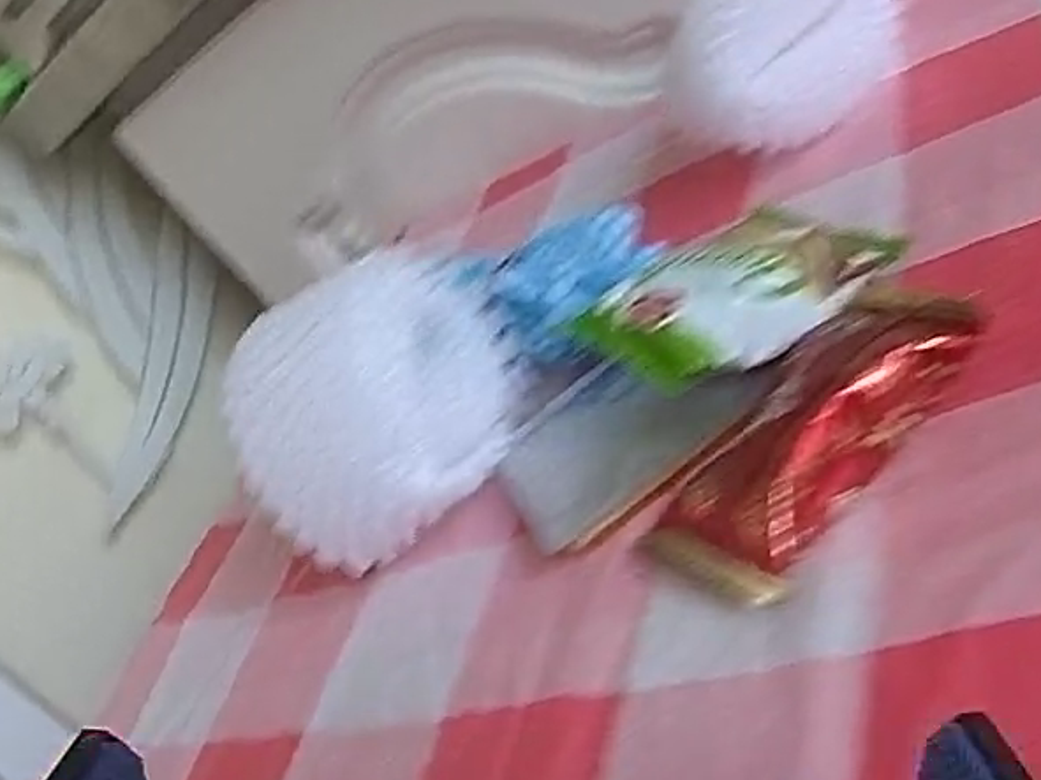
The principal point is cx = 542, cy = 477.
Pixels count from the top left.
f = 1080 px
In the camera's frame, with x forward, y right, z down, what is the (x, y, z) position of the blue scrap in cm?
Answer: 30.1, 0.9, -4.8
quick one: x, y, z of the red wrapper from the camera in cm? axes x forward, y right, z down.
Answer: 20.9, 5.8, 0.0
